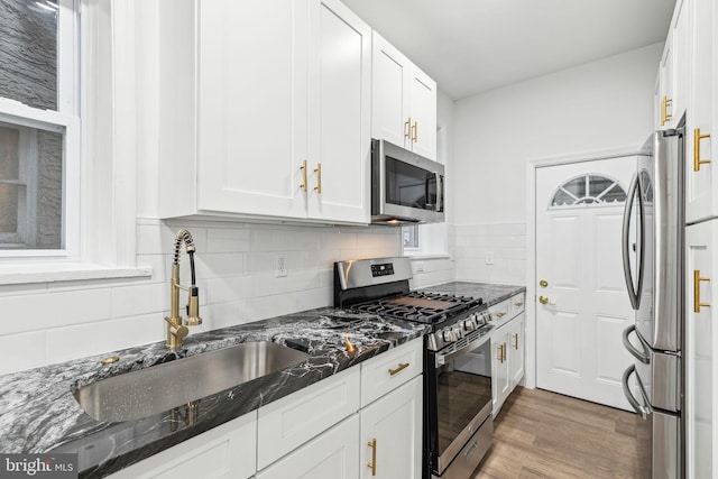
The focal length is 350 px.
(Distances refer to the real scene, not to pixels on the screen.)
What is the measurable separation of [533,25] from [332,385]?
8.52 feet

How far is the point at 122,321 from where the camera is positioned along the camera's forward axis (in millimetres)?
1225

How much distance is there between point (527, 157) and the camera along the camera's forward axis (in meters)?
3.13

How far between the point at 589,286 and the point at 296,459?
2768mm

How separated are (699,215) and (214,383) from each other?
5.75 feet

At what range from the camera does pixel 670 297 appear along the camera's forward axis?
1354 mm

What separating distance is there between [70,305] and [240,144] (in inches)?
29.7

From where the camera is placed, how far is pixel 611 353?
8.98 ft

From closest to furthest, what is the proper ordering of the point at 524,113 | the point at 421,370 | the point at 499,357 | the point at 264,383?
the point at 264,383 < the point at 421,370 < the point at 499,357 < the point at 524,113

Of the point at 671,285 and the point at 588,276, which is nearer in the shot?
the point at 671,285

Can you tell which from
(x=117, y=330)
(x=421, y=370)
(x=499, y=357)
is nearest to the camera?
(x=117, y=330)

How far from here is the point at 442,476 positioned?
1.58 m

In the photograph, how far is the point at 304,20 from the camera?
4.75ft

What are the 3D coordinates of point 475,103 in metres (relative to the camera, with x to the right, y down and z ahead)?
(1.15, -1.35, 3.45)

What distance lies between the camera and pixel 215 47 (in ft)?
3.79

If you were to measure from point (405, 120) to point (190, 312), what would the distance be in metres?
1.61

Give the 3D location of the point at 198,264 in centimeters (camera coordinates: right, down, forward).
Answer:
(-66, 10, 143)

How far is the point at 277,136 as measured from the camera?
135cm

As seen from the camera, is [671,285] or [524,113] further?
[524,113]

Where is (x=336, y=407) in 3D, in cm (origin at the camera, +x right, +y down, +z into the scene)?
(-8, 56, 115)

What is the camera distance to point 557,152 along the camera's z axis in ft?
9.79

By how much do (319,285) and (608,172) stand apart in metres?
2.49

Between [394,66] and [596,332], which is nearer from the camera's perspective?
[394,66]
